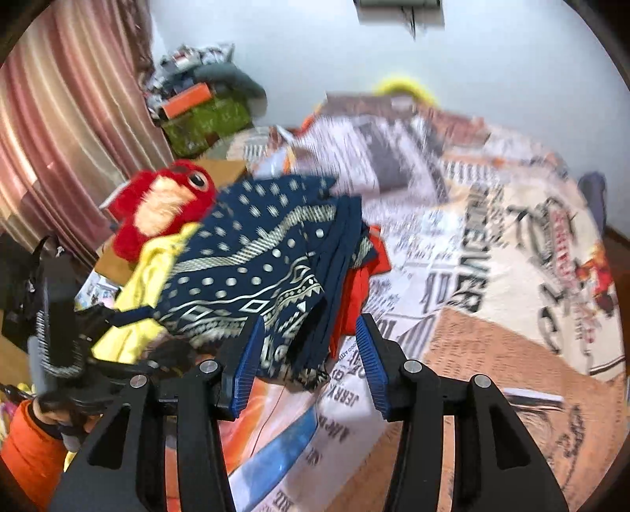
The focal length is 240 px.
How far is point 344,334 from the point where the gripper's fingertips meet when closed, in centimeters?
14.9

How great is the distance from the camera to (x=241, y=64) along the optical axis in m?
1.123

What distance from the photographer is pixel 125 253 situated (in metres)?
0.431

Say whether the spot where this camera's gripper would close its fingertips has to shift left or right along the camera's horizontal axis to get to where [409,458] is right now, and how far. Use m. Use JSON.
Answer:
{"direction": "right", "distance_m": 0.024}

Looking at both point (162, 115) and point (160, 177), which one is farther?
point (162, 115)

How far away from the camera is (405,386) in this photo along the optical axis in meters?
0.069

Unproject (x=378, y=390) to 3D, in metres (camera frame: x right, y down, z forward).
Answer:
(0.025, 0.046, 0.075)

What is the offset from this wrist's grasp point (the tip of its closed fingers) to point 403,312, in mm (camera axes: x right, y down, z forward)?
(105, 20, 121)

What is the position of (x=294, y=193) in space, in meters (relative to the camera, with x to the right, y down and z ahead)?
(-0.016, -0.085, 0.295)

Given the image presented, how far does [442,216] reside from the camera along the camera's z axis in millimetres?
346

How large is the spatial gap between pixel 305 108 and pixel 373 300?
1.380 meters

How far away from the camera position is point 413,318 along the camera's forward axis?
0.238 meters

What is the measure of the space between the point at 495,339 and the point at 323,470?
206 millimetres

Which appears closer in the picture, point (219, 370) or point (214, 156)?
point (219, 370)

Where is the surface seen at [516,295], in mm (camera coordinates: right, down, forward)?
(229, 37, 192)

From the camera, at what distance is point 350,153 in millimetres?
404

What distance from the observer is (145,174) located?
496 mm

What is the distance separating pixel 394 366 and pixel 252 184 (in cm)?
28.7

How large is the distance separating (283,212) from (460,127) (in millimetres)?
465

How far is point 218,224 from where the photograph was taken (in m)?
0.290

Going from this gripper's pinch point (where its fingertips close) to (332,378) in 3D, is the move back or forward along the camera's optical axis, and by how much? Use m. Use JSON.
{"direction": "forward", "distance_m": 0.098}

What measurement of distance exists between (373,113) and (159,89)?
59.43 inches

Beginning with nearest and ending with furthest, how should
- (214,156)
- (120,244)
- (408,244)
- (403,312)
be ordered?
(403,312)
(408,244)
(120,244)
(214,156)

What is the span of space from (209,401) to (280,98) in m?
1.601

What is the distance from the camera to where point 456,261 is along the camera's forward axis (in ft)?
0.835

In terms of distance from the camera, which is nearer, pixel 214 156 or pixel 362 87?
pixel 214 156

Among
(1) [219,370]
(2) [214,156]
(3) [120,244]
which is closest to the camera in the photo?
(1) [219,370]
